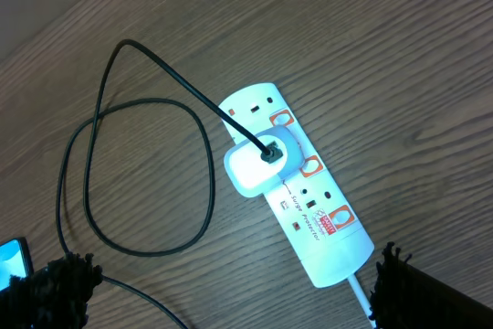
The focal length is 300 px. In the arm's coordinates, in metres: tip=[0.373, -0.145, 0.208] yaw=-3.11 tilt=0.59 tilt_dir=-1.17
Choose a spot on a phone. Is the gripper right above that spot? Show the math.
Phone: pixel (5, 261)
Spot straight below the gripper: (286, 222)
Error right in the picture ≈ -0.366 m
Error up in the picture ≈ -0.060 m
Picture right, in the arm's axes = (cos(yaw), sin(yaw)) = (cos(-3.11), sin(-3.11)) = (-1.000, -0.032)
Picture up, in the arm's axes = (-sin(yaw), cos(yaw)) = (0.032, -1.000)
Move = error right × picture right + error up × picture up = -0.366 × (-1.000, -0.032) + (-0.060) × (0.032, -1.000) = (0.364, 0.072) m
New position = tip + move = (0.373, -0.145) + (0.364, 0.072) = (0.737, -0.073) m
Distance to move = √(0.364² + 0.072²) = 0.371 m
Lined up (within 0.02 m)? 0.371 ≥ 0.02, so no
